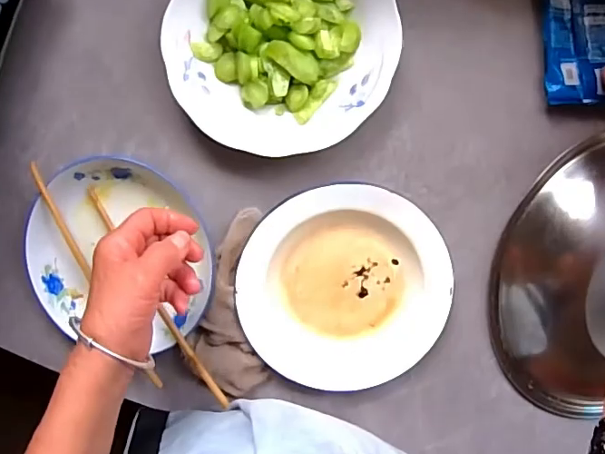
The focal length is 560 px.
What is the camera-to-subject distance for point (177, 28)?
446mm

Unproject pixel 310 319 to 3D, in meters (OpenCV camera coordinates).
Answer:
(0.007, 0.087, 0.526)

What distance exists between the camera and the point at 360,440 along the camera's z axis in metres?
0.432

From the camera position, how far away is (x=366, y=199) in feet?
1.632

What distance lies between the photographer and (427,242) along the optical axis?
1.624 feet

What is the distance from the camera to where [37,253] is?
495 millimetres

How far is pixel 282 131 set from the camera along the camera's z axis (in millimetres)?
466

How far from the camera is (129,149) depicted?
0.503 meters

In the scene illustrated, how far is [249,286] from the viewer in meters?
0.499

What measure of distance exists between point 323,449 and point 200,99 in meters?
0.299

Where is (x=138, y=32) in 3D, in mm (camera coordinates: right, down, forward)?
(-156, -176, 482)

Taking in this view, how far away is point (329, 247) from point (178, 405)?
0.771 feet

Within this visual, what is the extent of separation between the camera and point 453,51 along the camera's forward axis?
0.486 metres

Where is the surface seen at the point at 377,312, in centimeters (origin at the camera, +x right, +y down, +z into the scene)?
(7.1, 8.2, 52.9)

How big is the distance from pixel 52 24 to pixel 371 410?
0.497 meters
